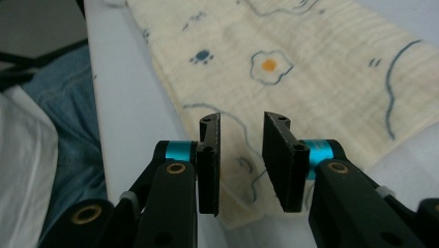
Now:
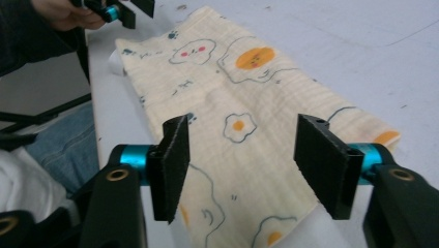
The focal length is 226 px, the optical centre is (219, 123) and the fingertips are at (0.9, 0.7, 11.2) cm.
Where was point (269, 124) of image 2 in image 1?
[312, 63]
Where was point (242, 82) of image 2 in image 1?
[271, 14]
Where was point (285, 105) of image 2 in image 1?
[333, 40]
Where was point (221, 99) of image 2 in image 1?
[243, 35]
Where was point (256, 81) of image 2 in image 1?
[290, 12]
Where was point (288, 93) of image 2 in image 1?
[337, 25]
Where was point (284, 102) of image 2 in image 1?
[331, 36]
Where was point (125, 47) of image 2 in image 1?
out of view
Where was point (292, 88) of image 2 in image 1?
[342, 18]
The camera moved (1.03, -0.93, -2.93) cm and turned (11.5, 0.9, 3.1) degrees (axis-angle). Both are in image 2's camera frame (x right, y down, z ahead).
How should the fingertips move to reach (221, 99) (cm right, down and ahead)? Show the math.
Same point in image 1: (243, 35)
Lens distortion: small
Without the rotation = (243, 35) rotated by (-11.5, -0.9, -3.1) degrees = (235, 83)
Parallax in y = 83 − 99 = -16 px
Pixels from centre = 83 − 123 = -40 px
Depth = (focal length × move down − pixels from centre × move ahead) / parallax = (226 × (-0.93) − (-40) × (-2.93)) / (-16) = (-210.18 − 117.2) / (-16) = -327.38 / (-16) = 20.5 cm
Right of the camera = (x − centre x) × depth / focal length = (221 − 219) × 20.5 / 226 = 0.2 cm
Down from the camera = (y − centre y) × depth / focal length = (99 − 123) × 20.5 / 226 = -2.2 cm
From the fingertips = (right, down, depth) − fingertips = (0.2, -2.2, 20.5) − (0.9, 0.7, 11.2) = (-0.7, -2.9, 9.3) cm
Is that point where the fingertips would close? no
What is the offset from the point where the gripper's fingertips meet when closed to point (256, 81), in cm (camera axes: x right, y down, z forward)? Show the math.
Same point in image 1: (290, 12)
Lens distortion: small
Without the rotation = (290, 12) rotated by (-11.5, -0.9, -3.1) degrees = (277, 61)
Parallax in x = 277 − 256 = 21 px
Pixels from centre = 277 − 219 = 58 px
Depth = (focal length × move right − pixels from centre × move ahead) / parallax = (226 × 1.03 − 58 × (-2.93)) / 21 = (232.78 − (-169.94)) / 21 = 402.72 / 21 = 19.2 cm
Right of the camera = (x − centre x) × depth / focal length = (256 − 219) × 19.2 / 226 = 3.1 cm
Down from the camera = (y − centre y) × depth / focal length = (81 − 123) × 19.2 / 226 = -3.6 cm
From the fingertips = (right, down, depth) − fingertips = (3.1, -3.6, 19.2) − (0.9, 0.7, 11.2) = (2.2, -4.3, 8.0) cm
Is that point where the fingertips would close? no
